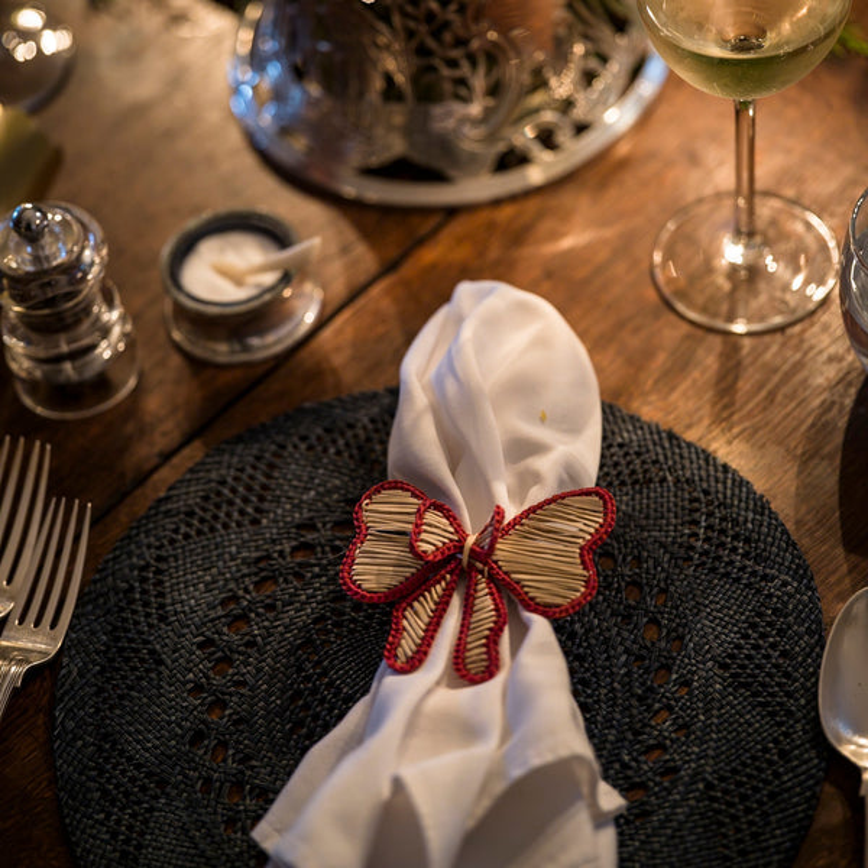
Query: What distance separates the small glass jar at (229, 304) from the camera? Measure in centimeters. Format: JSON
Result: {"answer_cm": 85.1}
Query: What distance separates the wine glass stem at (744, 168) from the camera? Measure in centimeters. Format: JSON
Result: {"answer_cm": 84.2}
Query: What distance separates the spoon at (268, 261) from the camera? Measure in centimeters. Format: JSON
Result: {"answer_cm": 85.5}
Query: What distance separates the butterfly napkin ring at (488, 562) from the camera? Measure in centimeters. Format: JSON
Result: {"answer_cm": 73.1}
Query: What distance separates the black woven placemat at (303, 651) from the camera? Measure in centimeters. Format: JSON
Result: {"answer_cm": 75.1}
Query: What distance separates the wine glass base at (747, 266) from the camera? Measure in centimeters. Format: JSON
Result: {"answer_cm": 85.8}
